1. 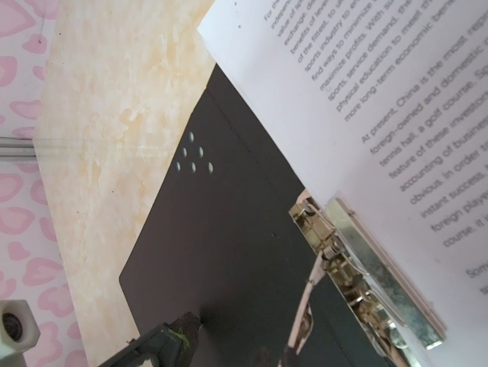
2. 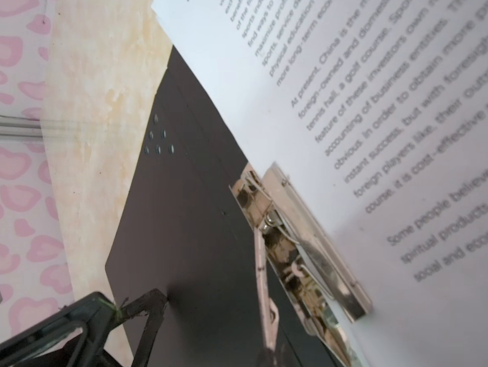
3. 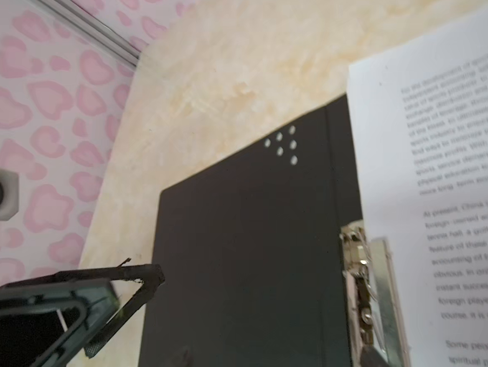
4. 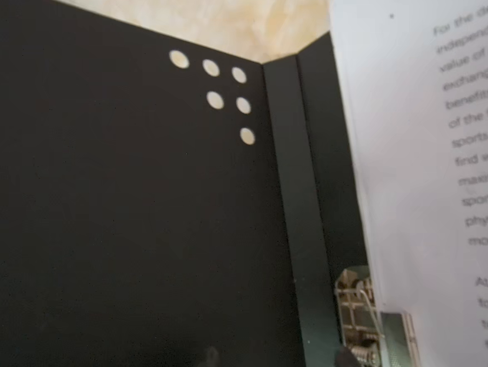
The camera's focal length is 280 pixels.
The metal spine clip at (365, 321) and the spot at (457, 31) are four inches apart.
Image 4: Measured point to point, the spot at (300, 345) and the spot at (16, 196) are five inches apart.
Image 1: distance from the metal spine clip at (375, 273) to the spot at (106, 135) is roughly thirteen inches
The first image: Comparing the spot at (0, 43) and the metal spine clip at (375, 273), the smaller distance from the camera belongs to the metal spine clip at (375, 273).
